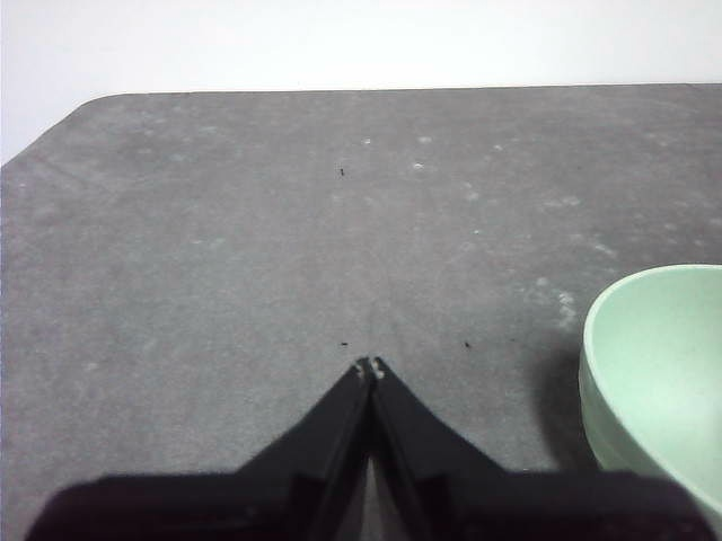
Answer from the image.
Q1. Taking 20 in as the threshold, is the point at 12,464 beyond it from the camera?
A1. no

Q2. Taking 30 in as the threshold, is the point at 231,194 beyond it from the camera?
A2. no

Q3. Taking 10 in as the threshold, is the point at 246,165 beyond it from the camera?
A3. yes

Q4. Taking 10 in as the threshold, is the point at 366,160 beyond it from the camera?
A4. yes

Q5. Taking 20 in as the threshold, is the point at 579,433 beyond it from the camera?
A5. no

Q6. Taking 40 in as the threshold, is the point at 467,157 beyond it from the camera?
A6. no

